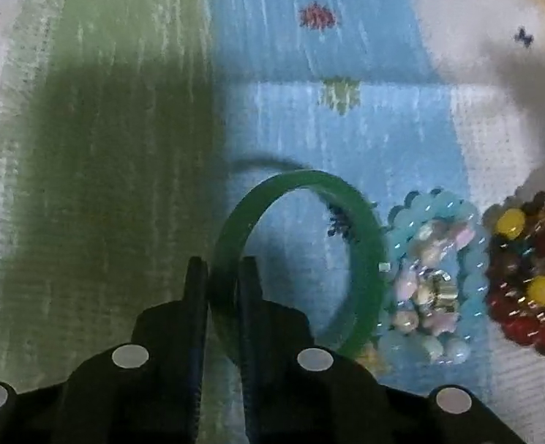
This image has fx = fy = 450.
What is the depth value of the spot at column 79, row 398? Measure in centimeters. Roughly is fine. 7cm.
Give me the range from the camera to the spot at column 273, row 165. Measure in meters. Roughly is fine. 0.19m.
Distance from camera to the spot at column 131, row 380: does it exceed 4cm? Yes.
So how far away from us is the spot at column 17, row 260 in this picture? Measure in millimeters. 155mm.
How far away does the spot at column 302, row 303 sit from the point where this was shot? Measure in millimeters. 171mm.
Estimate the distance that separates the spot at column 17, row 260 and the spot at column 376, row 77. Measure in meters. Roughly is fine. 0.18m.
